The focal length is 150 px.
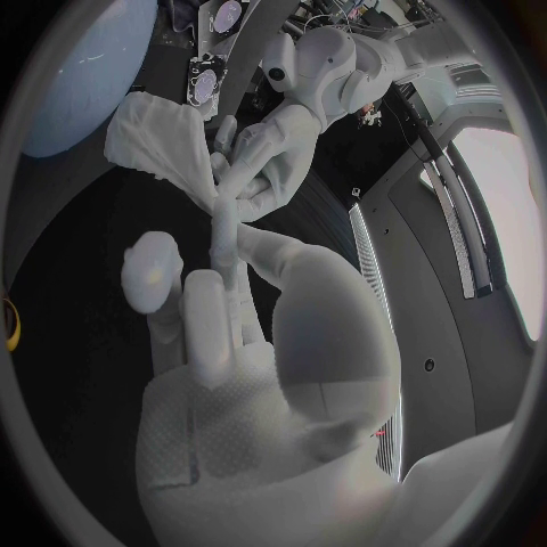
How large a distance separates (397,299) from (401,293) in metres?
0.06

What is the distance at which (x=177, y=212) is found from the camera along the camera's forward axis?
0.57m

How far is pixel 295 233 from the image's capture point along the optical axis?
40.41 inches

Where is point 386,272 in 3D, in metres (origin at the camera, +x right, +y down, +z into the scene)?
(1.233, -0.001, 1.330)

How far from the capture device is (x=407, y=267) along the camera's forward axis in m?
1.14

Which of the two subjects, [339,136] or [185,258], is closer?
[185,258]

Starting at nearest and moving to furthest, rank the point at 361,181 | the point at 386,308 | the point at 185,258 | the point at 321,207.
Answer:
the point at 185,258
the point at 386,308
the point at 321,207
the point at 361,181

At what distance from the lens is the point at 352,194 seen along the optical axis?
7.429 ft

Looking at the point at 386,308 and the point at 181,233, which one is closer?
the point at 181,233

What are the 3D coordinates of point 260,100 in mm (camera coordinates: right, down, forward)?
(-135, -2101, 1769)

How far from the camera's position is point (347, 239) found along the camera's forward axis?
1.65 metres

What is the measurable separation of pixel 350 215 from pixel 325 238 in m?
1.33

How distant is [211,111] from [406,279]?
1.72 metres

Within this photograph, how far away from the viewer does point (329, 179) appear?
2212 millimetres

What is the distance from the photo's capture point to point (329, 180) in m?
2.22

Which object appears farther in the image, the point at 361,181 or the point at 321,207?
the point at 361,181

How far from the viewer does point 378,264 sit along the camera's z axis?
145.8 centimetres

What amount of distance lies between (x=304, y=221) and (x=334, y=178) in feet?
5.20

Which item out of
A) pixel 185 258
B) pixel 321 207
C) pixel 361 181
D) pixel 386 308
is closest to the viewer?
pixel 185 258

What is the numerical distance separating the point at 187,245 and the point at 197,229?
0.08 m

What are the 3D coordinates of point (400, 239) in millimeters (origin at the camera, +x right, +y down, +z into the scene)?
(1459, -296, 1320)

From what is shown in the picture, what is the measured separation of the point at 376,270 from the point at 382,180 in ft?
5.00

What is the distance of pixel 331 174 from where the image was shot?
217.8cm
